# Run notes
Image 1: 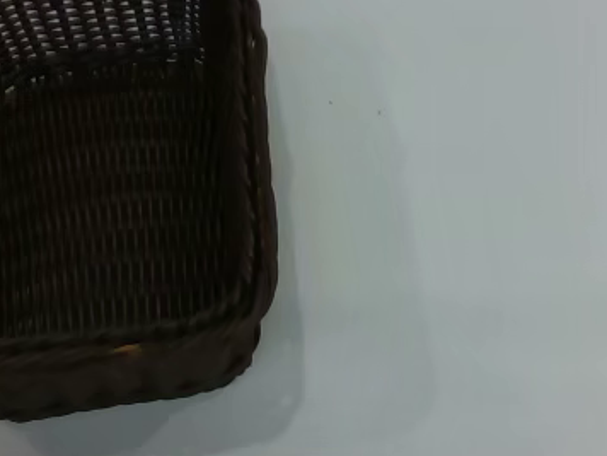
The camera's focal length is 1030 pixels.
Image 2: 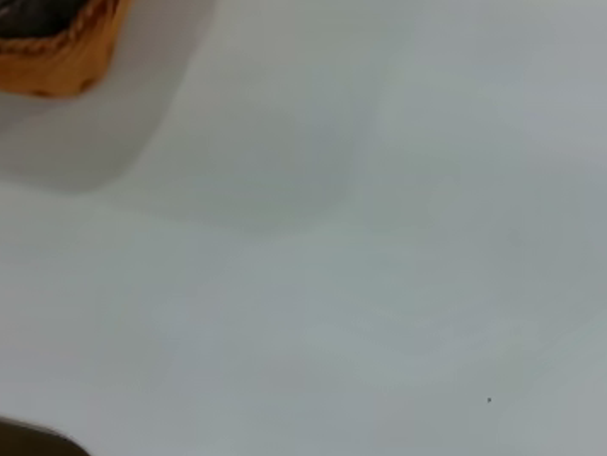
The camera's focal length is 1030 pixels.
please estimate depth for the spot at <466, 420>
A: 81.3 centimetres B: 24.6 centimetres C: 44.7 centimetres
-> C
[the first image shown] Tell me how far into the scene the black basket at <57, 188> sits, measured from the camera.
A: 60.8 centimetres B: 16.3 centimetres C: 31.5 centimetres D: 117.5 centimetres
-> A
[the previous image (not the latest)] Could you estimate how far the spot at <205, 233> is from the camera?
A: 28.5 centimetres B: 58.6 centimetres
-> B
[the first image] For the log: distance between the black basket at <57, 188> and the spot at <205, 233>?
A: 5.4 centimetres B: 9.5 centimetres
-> B
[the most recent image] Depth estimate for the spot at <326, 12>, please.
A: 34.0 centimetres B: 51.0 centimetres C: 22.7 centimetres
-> B
